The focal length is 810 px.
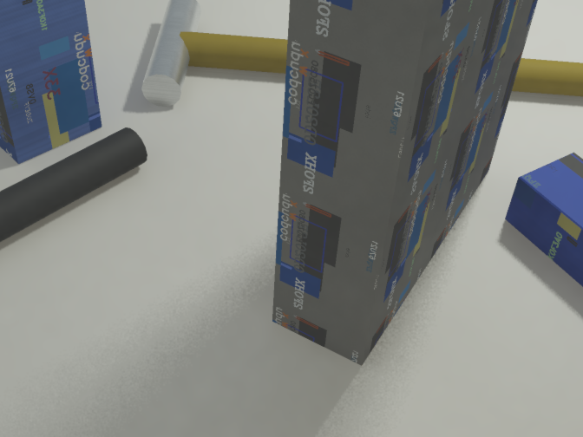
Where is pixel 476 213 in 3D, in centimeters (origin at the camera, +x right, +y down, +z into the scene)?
(11.7, -0.3, 50.5)

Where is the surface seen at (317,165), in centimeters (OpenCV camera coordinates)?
(1.1, -2.3, 34.6)

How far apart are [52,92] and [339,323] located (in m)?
0.236

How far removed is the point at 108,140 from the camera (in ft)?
1.632

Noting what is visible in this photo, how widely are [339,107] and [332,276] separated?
9.6cm

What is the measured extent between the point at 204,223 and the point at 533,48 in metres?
0.331

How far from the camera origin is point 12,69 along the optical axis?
47.4 centimetres

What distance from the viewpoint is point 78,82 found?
512mm

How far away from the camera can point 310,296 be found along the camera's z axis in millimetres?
403

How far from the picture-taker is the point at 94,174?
485mm

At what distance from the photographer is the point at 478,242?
1.596 feet

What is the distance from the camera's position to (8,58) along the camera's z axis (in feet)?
1.535

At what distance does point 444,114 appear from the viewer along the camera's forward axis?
14.05 inches

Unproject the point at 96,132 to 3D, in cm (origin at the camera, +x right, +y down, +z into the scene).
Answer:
(-12.9, -5.7, 54.3)

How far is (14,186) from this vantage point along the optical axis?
464 millimetres

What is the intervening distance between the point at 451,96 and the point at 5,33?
256 millimetres

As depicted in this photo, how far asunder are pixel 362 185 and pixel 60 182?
21.0 centimetres

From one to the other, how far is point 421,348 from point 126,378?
15.2 cm
